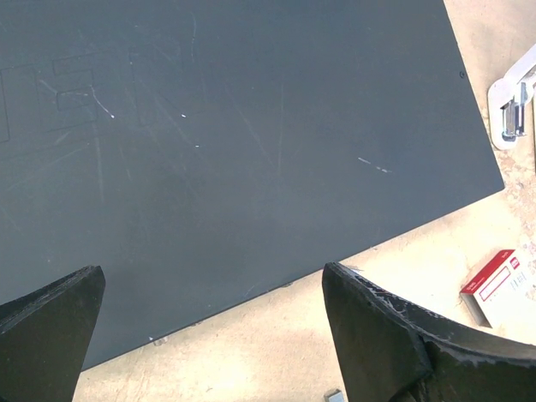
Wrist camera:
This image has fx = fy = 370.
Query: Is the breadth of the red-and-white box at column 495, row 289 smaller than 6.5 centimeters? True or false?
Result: True.
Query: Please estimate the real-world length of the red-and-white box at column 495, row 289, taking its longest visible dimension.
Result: Around 6.5 centimeters long.
